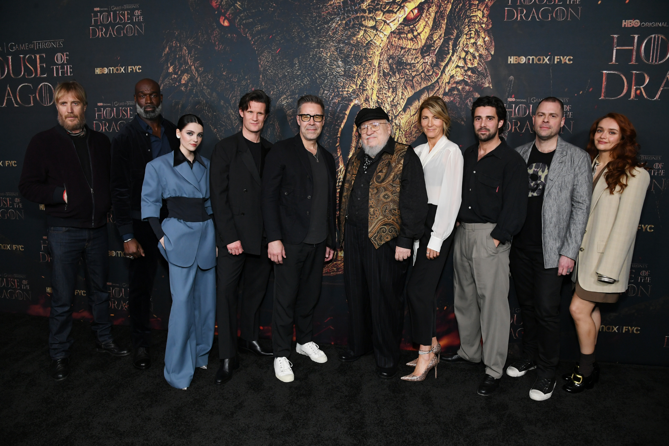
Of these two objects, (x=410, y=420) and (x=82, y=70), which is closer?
(x=410, y=420)

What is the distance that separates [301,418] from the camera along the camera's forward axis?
2.37m

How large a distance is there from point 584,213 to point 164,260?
341cm

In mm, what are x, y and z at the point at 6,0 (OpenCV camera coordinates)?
(-3270, -2213, 3729)

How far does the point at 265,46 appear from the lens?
3.29m

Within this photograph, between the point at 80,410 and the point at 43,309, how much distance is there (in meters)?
2.11

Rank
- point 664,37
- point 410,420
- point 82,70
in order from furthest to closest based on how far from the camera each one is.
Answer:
point 82,70
point 664,37
point 410,420

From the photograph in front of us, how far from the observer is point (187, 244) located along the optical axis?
8.47 ft

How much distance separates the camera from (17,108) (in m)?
3.84

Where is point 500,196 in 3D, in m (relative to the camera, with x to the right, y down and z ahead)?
(1.15, -0.18, 2.60)

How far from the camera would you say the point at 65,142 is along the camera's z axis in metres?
2.91

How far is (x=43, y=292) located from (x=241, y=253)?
8.79 feet

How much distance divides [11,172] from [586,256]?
5351 mm

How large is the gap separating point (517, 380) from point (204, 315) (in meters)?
2.42

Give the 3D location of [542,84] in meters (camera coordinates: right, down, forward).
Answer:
(1.67, -1.11, 3.00)

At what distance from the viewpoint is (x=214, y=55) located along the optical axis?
3.38 meters

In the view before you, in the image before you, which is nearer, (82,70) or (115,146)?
(115,146)

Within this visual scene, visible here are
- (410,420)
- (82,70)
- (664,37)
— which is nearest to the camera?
(410,420)

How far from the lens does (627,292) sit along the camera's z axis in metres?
3.07

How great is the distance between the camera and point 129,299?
294 cm

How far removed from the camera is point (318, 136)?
2.83m

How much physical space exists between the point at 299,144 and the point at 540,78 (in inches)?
78.9
